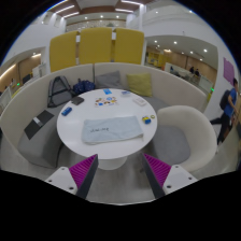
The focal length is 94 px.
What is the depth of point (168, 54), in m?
6.061
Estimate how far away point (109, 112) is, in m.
0.729
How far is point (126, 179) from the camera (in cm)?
95.7
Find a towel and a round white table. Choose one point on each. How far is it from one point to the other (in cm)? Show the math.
Towel: at (112, 129), depth ≈ 58.8 cm
Round white table: at (75, 135), depth ≈ 54.5 cm
Offset in the image plane ≈ 23.5 cm
Depth offset = 58.8 - 54.5 = 4.3 cm
Straight-line distance = √(offset in the image plane² + depth offset²) = √(23.5² + 4.3²) = 23.9 cm
